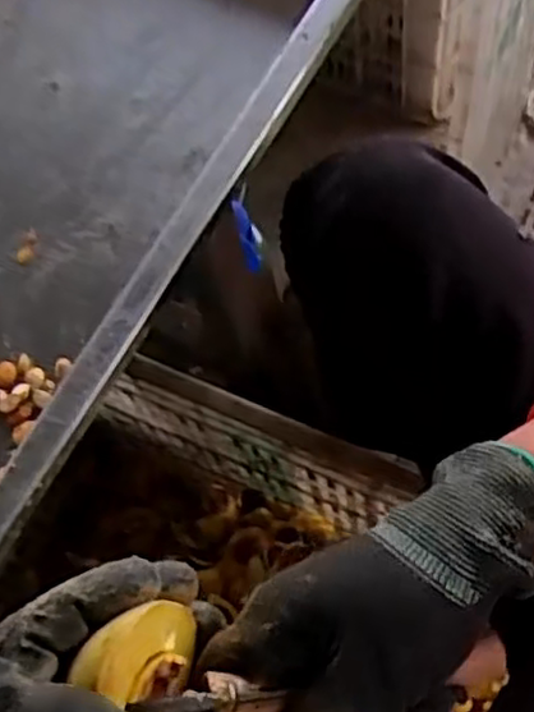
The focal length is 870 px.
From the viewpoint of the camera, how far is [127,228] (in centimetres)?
61.6

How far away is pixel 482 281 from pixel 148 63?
0.33 metres

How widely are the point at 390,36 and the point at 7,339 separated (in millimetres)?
666

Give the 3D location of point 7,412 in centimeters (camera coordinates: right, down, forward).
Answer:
(-16.1, 3.9, 56.6)

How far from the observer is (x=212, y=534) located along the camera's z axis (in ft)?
2.70

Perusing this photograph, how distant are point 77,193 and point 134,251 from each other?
0.214ft

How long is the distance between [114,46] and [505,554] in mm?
531

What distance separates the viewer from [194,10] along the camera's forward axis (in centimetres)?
70.6

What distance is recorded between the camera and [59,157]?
65.2cm

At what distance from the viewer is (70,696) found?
0.802 ft

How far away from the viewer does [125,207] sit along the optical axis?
0.63m

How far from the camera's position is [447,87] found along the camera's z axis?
1115 mm

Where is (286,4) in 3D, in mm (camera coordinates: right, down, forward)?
(20, -272, 756)

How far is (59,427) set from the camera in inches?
19.85

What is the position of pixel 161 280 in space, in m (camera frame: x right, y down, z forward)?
(-0.061, -0.041, 0.541)

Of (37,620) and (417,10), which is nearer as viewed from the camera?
(37,620)

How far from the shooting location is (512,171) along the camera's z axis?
1045 mm

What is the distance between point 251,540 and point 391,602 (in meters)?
0.53

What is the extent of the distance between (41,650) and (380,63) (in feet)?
3.18

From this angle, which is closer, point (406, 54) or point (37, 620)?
point (37, 620)
